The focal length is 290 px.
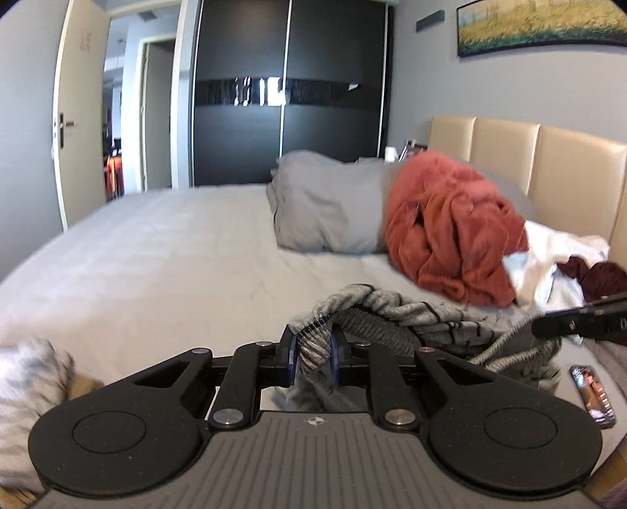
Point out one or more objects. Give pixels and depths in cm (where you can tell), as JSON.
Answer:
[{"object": "light patterned garment", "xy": [27, 391]}, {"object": "bed", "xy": [156, 254], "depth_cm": 72.6}, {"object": "phone", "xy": [591, 395]}, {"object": "rust-red fleece garment", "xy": [450, 231], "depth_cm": 61.7}, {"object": "beige headboard", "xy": [509, 152], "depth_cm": 111.1}, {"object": "grey pillow", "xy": [329, 203], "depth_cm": 90.4}]

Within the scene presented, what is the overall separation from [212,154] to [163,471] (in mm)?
2670

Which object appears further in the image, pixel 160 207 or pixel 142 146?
pixel 142 146

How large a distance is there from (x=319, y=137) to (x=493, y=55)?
164.3 cm

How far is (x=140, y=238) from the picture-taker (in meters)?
0.83

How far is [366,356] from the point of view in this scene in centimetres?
9.8

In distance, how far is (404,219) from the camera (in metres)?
0.74

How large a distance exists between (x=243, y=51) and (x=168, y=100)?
2.01 metres

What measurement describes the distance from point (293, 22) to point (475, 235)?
8.196 ft

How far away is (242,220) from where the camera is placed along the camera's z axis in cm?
101.6

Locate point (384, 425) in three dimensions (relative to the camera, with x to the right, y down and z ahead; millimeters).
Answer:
(15, 37, 57)

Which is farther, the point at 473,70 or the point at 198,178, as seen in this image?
the point at 198,178

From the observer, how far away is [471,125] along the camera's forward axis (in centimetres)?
134.4

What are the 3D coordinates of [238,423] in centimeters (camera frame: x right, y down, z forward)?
(-1.8, 3.7, 5.7)

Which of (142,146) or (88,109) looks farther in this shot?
(142,146)

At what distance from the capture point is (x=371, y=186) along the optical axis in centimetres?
93.3

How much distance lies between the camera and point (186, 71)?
1952 mm

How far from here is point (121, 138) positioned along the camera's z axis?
293.7cm
